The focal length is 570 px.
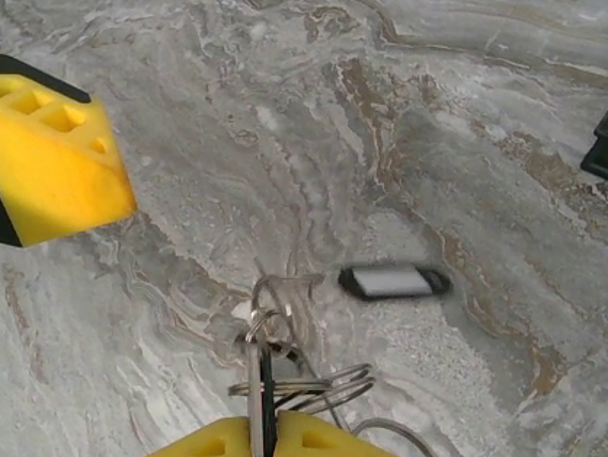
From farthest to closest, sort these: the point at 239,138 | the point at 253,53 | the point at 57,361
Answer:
the point at 253,53, the point at 239,138, the point at 57,361

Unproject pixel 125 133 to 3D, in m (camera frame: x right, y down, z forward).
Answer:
(-0.168, -0.090, 0.523)

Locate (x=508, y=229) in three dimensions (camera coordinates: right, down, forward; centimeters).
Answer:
(14.2, 0.1, 41.1)

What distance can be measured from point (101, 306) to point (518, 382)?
0.305 m

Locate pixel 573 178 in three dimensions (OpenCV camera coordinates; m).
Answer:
(0.191, -0.036, 0.421)

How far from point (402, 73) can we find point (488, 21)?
0.293ft

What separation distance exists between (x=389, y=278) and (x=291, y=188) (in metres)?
0.110

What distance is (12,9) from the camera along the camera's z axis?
0.657 m

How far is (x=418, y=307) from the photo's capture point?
39.5cm

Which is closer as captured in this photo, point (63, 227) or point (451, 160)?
point (63, 227)

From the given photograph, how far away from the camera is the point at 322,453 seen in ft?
0.254

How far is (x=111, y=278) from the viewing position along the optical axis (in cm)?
45.0

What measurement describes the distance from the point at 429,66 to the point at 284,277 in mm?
224

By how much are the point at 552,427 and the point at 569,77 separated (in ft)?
0.883

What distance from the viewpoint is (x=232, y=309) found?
0.419 metres

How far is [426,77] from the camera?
0.488m

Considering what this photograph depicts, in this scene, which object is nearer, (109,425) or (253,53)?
(109,425)

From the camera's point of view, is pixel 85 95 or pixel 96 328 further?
pixel 96 328

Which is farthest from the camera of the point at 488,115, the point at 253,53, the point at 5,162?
the point at 253,53

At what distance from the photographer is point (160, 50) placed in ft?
1.869

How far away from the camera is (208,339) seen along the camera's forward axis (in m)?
0.410

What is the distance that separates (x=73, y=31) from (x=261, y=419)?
637mm

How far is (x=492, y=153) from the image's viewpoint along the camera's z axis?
0.442 meters
